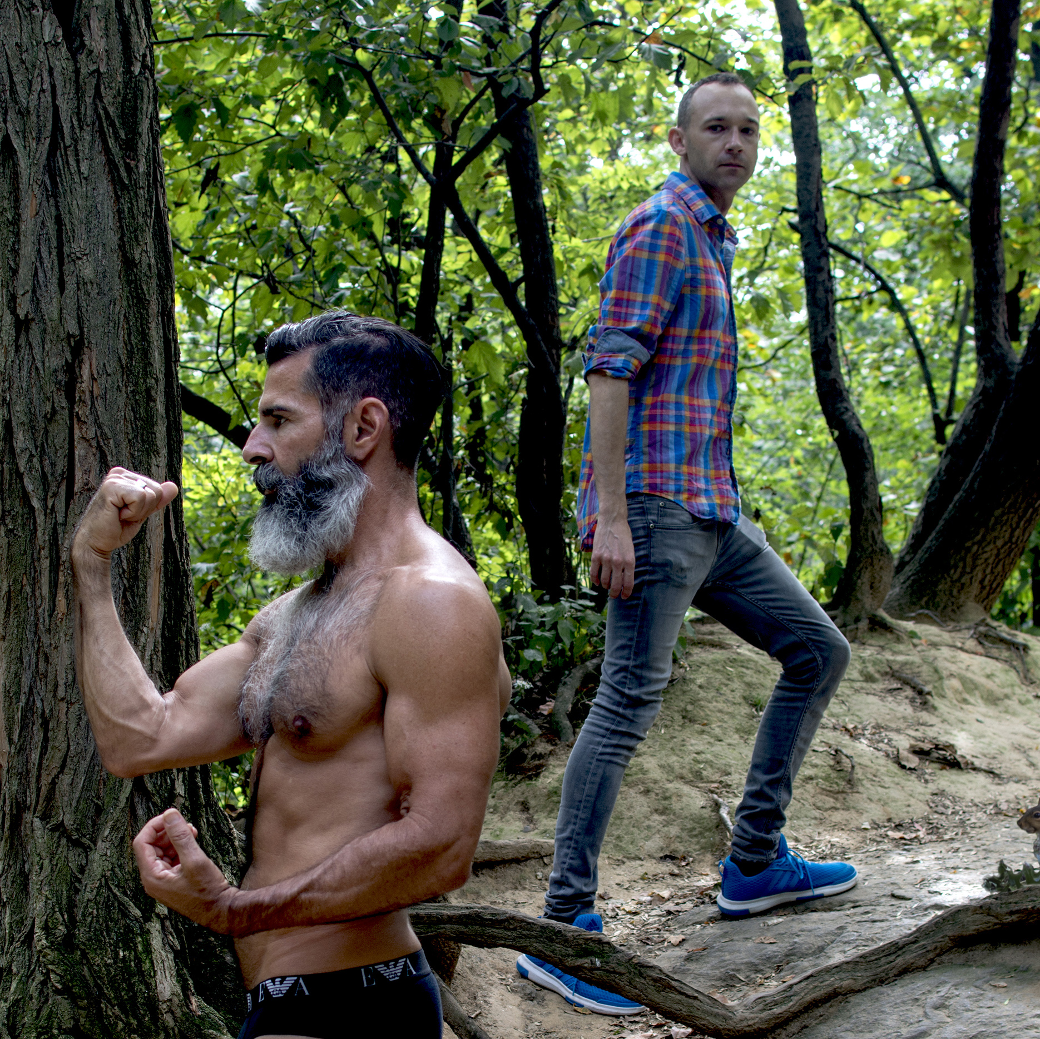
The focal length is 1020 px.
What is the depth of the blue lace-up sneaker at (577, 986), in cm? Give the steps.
Edge pixels: (581, 914), (631, 1014)
Physical size across the line of sight ≈ 32.0 cm
Size in the image = √((631 − 581)² + (1014 − 914)²) = 112 px
Distance = focal length × physical size / size in the image = 1020 × 32.0 / 112 = 291.4 cm
